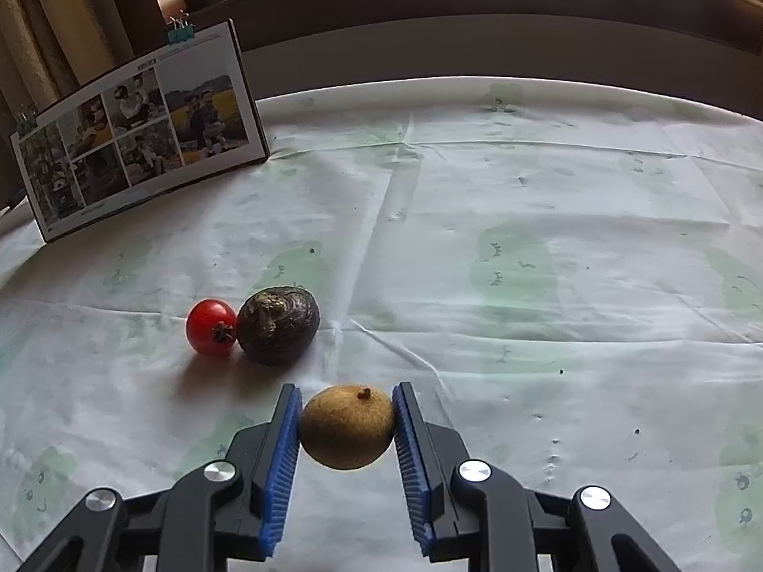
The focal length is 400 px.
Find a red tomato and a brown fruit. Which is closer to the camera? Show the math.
Red tomato: at (210, 323), depth ≈ 18.5 cm
Brown fruit: at (348, 423), depth ≈ 10.6 cm
Compare the depths: 10.6 < 18.5
Closer to the camera: brown fruit
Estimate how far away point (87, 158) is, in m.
0.339
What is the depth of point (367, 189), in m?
0.272
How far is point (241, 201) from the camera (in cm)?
30.4
